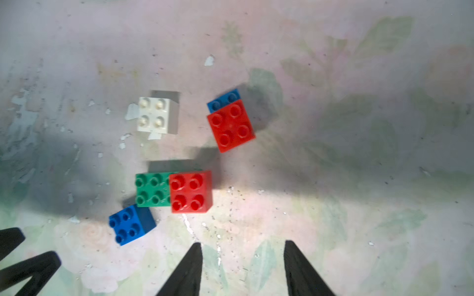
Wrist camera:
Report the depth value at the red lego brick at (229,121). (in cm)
13.5 cm

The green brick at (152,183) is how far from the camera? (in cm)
16.3 cm

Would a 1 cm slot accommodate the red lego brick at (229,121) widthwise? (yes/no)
No

